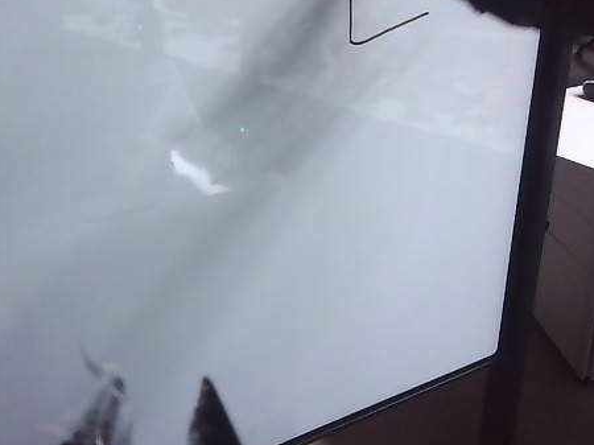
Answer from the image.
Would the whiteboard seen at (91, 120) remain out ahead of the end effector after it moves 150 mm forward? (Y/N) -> Y
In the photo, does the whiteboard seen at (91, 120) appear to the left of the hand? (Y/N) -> Y
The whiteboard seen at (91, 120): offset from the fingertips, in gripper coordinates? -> left: 89 mm, down: 111 mm, forward: 342 mm
